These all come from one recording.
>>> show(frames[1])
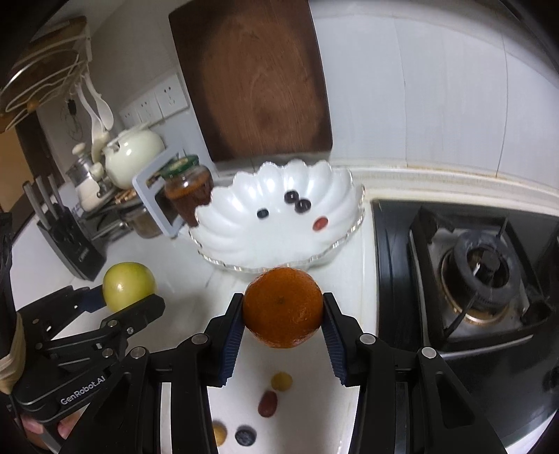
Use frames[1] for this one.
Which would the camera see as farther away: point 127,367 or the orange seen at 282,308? the orange seen at 282,308
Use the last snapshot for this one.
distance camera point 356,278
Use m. 0.280 meters
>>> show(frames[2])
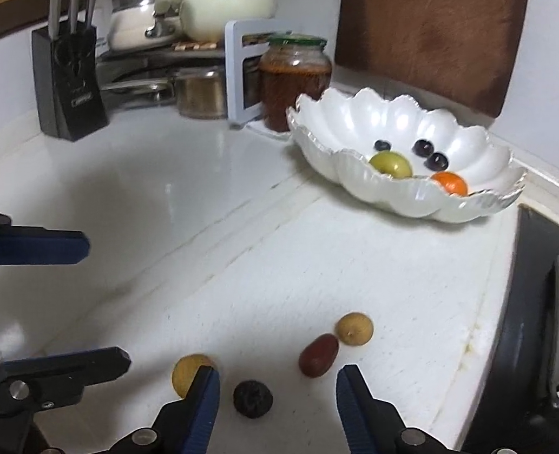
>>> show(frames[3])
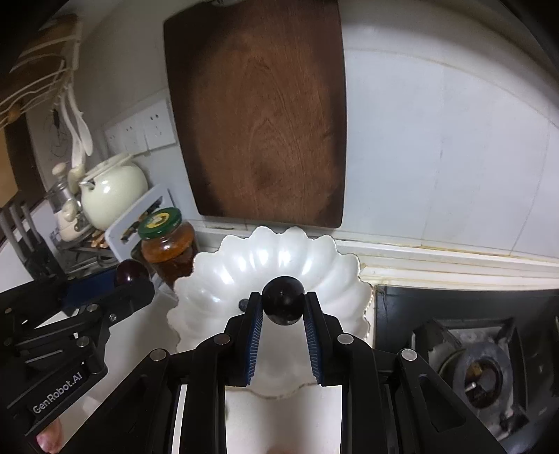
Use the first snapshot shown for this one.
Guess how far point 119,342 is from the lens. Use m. 0.088 meters
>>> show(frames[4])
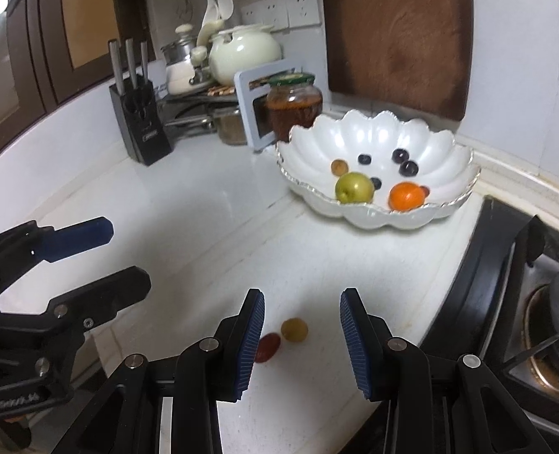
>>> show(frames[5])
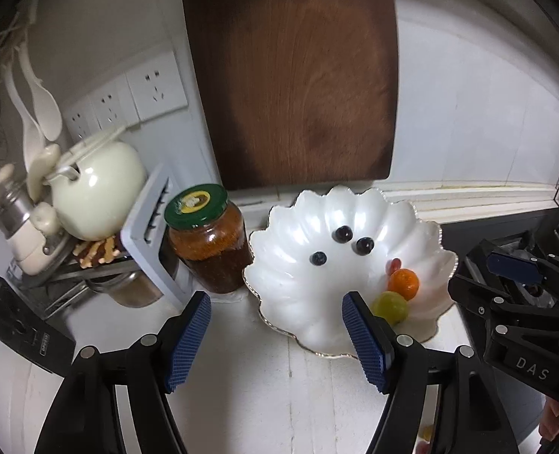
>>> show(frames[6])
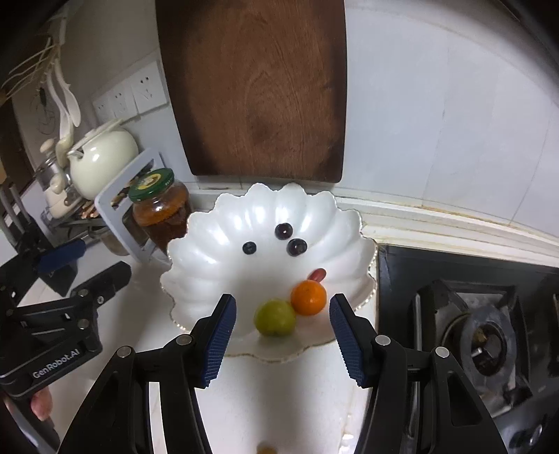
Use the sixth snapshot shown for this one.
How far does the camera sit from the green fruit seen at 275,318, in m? 0.228 meters
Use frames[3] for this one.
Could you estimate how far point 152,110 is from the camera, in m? 0.299 meters
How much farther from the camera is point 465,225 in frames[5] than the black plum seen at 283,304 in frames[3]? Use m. 0.247 meters
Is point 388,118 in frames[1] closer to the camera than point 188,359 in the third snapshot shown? no
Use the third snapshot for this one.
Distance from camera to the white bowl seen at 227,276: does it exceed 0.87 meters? no
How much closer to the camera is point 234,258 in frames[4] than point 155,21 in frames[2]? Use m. 0.189 meters
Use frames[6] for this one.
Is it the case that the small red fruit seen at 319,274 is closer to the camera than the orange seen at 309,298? no
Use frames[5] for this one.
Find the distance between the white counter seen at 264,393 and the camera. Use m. 0.220 meters
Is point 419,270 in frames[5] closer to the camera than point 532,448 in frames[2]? no
